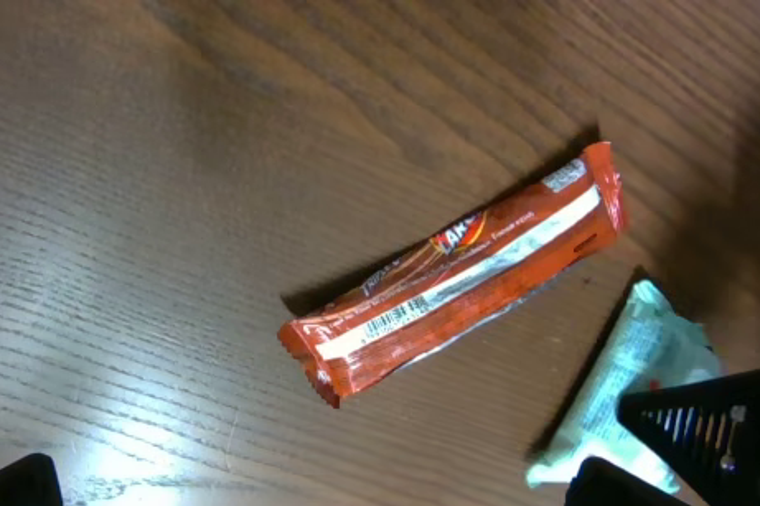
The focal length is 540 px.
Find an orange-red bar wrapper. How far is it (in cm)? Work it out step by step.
Pixel: (473, 271)
Edge pixels: (306, 368), (621, 184)
Span in pixels = sqrt((621 - 306)**2 + (368 - 184)**2) = 365 px
Actual span ~ 17.2 cm
Depth = focal length * actual span / span in pixels = 540 * 17.2 / 365 = 25.4 cm
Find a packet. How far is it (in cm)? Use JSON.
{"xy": [656, 355], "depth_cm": 29.9}
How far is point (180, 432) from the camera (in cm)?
26.2
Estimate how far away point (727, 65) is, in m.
0.263
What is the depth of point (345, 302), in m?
0.239
